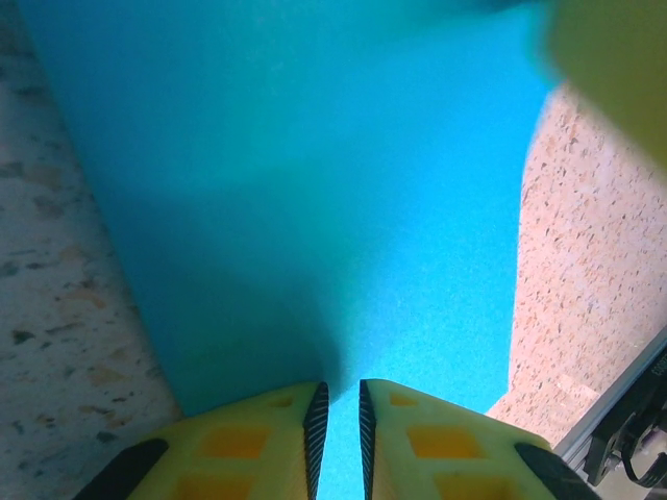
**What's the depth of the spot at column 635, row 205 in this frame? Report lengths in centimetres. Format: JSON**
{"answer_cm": 16.8}

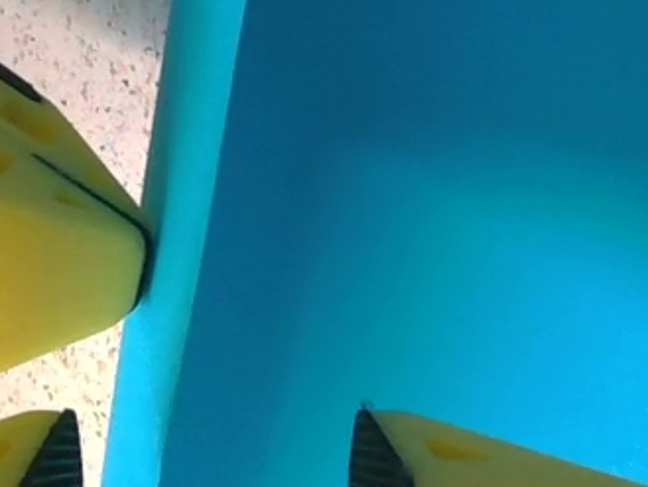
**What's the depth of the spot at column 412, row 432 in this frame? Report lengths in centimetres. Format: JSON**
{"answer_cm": 8.7}

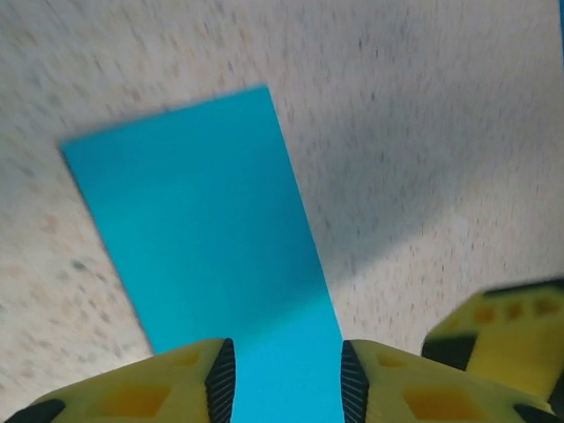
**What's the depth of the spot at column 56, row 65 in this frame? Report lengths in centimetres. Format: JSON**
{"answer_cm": 13.9}

